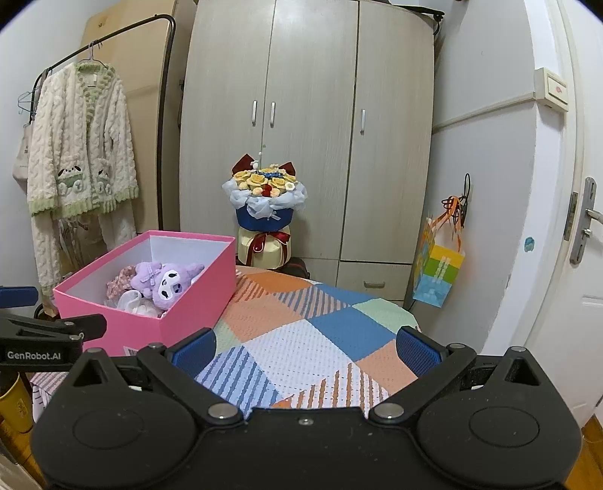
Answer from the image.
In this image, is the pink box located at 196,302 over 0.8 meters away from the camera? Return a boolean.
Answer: false
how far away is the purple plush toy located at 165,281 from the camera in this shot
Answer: In camera coordinates, the purple plush toy located at 165,281 has a depth of 0.40 meters.
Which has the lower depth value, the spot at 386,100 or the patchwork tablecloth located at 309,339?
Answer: Comparing the spot at 386,100 and the patchwork tablecloth located at 309,339, the smaller distance from the camera belongs to the patchwork tablecloth located at 309,339.
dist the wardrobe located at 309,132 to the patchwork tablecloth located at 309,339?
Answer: The vector from the wardrobe located at 309,132 to the patchwork tablecloth located at 309,339 has a length of 0.86 meters.
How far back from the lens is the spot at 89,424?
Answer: The camera sees the spot at 89,424 at a depth of 0.04 meters.
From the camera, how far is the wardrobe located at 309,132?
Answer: The distance from the camera to the wardrobe located at 309,132 is 1.01 meters.
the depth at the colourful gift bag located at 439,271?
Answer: As far as I can tell, the colourful gift bag located at 439,271 is 0.77 meters from the camera.
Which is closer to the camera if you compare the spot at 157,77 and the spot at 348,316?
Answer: Of the two, the spot at 157,77 and the spot at 348,316, the one nearest the camera is the spot at 348,316.
